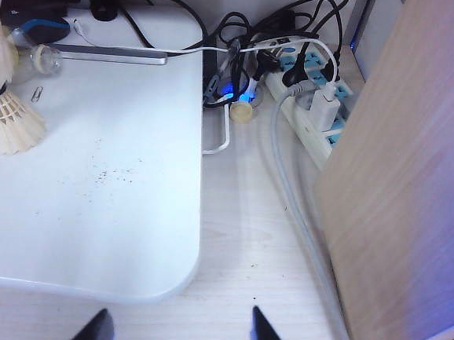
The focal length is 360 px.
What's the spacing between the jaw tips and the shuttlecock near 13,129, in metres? 0.321 m
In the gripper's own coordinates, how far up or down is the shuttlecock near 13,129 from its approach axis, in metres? 0.062 m down
